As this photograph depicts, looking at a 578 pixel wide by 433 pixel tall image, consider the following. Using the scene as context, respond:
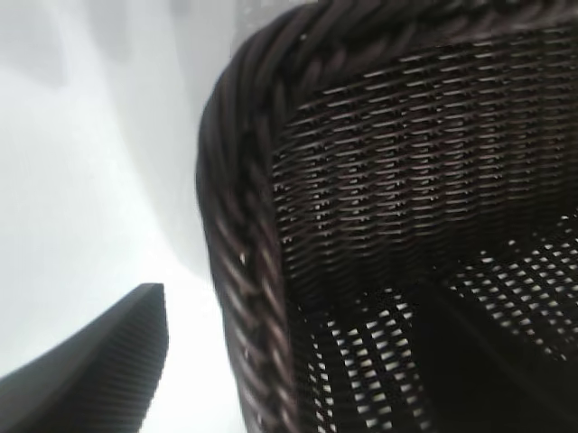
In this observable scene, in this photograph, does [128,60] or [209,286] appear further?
[209,286]

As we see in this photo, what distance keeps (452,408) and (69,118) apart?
0.570 ft

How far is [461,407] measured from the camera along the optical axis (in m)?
0.10

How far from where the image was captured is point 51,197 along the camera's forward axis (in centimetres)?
19.9

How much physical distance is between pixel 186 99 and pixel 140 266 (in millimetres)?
82

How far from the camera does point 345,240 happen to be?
0.804ft

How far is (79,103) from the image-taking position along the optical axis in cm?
19.1

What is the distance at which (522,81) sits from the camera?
24.8 centimetres

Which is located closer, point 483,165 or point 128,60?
point 128,60

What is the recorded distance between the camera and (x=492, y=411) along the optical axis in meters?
0.08

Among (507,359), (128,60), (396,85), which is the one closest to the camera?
(507,359)

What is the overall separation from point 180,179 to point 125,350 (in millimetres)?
130

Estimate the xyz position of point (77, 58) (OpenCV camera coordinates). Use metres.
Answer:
(-0.086, -0.058, 0.185)

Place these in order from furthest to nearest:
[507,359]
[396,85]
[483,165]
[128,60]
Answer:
[483,165]
[396,85]
[128,60]
[507,359]

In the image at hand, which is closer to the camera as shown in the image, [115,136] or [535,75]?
[115,136]

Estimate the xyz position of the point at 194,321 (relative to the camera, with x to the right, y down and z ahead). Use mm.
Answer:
(-52, 61, 245)

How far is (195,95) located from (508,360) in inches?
6.54

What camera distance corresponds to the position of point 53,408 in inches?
2.61

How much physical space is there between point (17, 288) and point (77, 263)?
2.6 centimetres

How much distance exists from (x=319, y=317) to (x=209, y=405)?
82 millimetres

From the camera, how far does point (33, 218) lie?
0.655 ft

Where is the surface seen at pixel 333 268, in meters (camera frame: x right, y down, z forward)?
(0.021, 0.034, 0.249)

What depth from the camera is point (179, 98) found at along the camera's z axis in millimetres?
204
